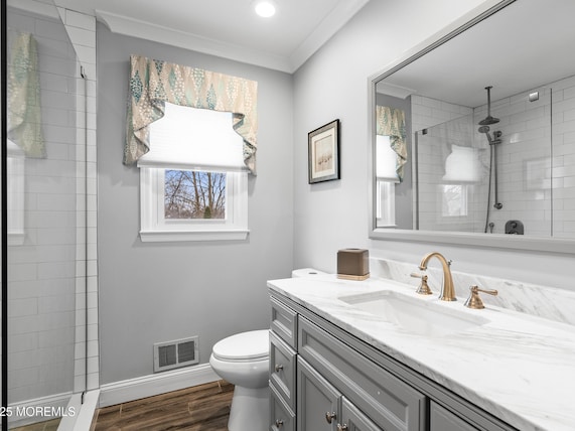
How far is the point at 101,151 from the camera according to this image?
211 centimetres

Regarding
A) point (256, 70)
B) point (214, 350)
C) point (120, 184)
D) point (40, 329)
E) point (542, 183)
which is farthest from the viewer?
point (256, 70)

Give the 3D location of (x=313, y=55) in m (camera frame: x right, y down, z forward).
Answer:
(0.20, -1.20, 2.36)

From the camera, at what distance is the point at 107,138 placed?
6.99 feet

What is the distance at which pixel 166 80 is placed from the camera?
220cm

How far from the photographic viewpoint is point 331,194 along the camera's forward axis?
216 centimetres

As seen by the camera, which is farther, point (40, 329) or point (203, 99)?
point (203, 99)

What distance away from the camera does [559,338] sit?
0.84m

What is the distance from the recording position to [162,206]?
7.50 feet

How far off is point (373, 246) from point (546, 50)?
1.11 metres

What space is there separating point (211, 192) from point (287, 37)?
127 cm

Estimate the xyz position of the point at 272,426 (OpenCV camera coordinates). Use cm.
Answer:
(-7, 106, 160)

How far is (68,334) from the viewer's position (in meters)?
1.67

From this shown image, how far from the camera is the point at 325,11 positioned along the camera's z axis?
2004mm

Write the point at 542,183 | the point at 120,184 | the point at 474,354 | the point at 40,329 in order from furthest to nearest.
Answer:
the point at 120,184 → the point at 40,329 → the point at 542,183 → the point at 474,354

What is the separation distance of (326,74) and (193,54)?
99 centimetres

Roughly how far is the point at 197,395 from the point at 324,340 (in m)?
1.52

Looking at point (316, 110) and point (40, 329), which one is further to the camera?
point (316, 110)

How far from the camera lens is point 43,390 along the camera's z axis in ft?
4.12

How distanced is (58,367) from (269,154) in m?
1.86

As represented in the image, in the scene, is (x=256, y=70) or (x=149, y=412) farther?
(x=256, y=70)

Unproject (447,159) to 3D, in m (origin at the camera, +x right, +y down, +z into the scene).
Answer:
(0.69, -0.24, 1.35)

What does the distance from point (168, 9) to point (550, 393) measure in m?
2.52
